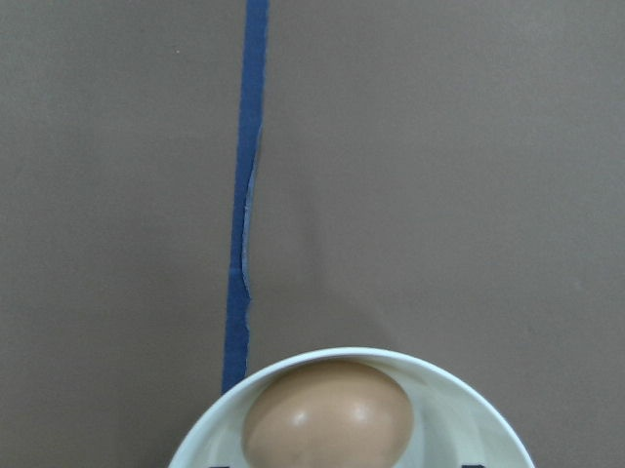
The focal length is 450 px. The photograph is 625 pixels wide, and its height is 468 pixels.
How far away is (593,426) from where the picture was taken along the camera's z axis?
188 mm

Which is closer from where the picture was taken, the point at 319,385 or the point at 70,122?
the point at 319,385

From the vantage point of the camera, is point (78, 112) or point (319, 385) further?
point (78, 112)

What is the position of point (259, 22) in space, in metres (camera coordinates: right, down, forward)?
(-0.023, -0.094, 0.199)

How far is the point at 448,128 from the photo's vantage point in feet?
0.646

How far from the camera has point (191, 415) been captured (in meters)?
0.184

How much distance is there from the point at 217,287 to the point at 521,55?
0.548ft

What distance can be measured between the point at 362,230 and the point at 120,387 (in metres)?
0.118

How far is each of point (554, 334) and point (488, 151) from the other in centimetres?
8.2

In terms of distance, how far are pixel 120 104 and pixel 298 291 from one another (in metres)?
0.110

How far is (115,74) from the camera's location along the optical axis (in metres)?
0.195

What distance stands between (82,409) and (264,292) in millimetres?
87

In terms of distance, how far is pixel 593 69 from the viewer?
0.201 metres

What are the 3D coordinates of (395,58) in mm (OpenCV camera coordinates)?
(36, -78, 199)

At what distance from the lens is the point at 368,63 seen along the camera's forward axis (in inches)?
7.81

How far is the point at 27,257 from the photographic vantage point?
188 millimetres

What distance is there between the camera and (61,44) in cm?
19.6

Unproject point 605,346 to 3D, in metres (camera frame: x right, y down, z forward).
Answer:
(0.123, 0.046, 0.191)

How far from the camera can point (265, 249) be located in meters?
0.190

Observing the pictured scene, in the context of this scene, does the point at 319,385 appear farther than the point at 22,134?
No
